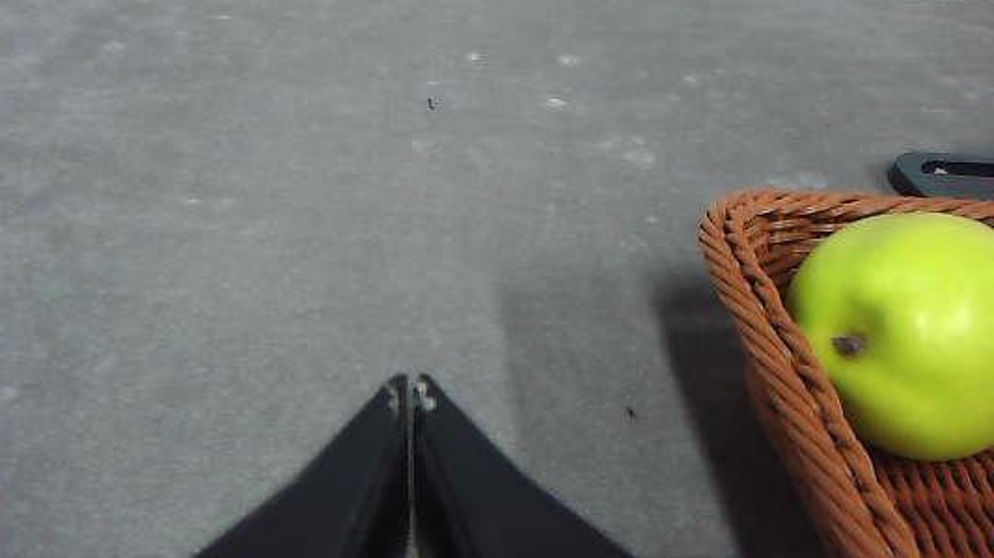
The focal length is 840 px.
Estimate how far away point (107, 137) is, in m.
0.454
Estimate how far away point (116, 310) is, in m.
0.335
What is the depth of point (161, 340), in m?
0.321
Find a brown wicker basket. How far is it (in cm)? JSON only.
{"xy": [771, 325], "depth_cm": 24.1}
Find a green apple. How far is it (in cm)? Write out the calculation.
Pixel: (903, 329)
Endpoints: (890, 215), (890, 452)
Size in pixels = 452 - 215 = 237 px
Actual size ≈ 7.0 cm
Distance from the camera = focal length × actual size / size in pixels = 840 × 7.0 / 237 = 24.8 cm
